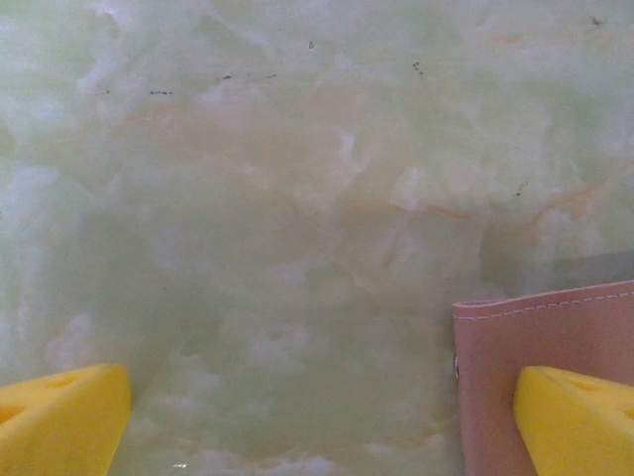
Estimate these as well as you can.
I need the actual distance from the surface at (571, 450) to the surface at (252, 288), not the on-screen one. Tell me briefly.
Going straight from the surface at (571, 450) to the surface at (252, 288) covers 74 millimetres.
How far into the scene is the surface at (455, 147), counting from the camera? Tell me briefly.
The depth of the surface at (455, 147) is 103 millimetres.
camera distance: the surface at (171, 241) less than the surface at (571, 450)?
No.
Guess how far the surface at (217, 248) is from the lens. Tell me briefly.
In camera coordinates, the surface at (217, 248) has a depth of 98 millimetres.
